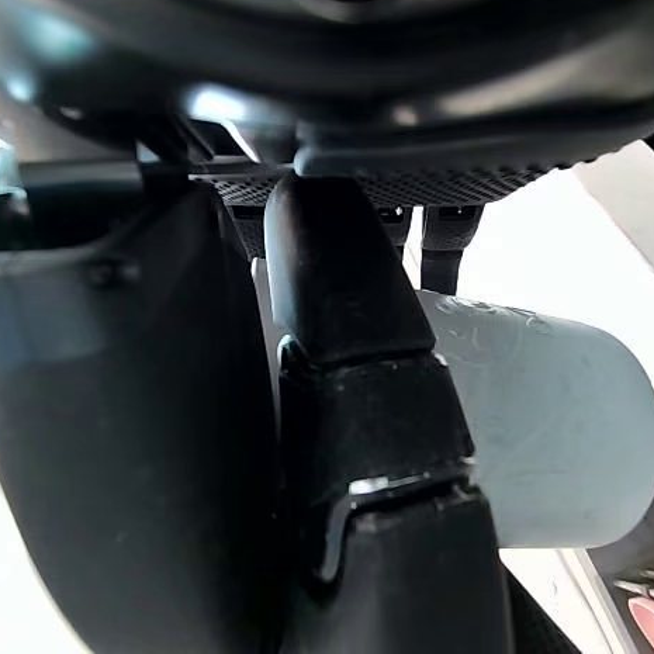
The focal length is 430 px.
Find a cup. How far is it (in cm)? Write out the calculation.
Position in the image: (556, 429)
Edge pixels: (526, 311), (601, 544)
Apparent size = sqrt((601 - 526)^2 + (544 - 311)^2) = 245 px
Physical size: about 5.7 cm
Depth = focal length * physical size / apparent size = 430 * 5.7 / 245 = 10.0 cm
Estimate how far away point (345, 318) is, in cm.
6.2
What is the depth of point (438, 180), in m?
0.077
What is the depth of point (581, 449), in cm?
9.5
